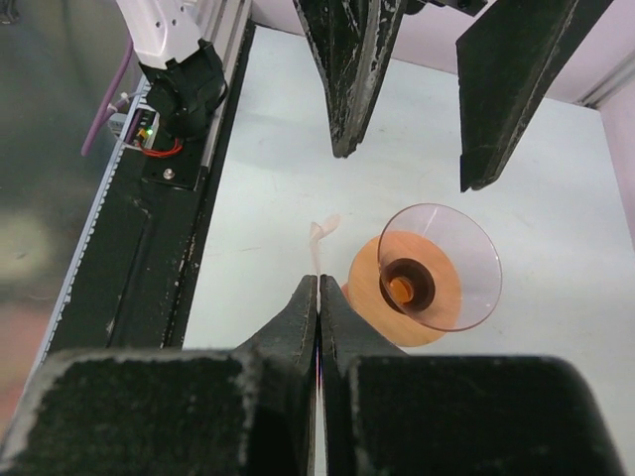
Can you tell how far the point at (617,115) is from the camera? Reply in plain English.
The depth of the point at (617,115) is 753 millimetres.
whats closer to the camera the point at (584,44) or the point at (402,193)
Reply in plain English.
Between the point at (584,44) and the point at (402,193), the one that comes first in depth is the point at (402,193).
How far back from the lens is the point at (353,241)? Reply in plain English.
Seen from the camera, the point at (353,241) lies at a depth of 556 millimetres.
